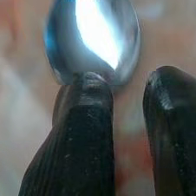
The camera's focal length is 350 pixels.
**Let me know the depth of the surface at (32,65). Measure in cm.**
~15.9 centimeters

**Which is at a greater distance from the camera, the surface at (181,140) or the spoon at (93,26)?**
The spoon at (93,26)

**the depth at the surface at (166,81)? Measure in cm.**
~9.1 centimeters

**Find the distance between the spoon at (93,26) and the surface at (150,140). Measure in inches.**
~2.6 inches

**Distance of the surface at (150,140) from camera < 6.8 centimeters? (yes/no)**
No

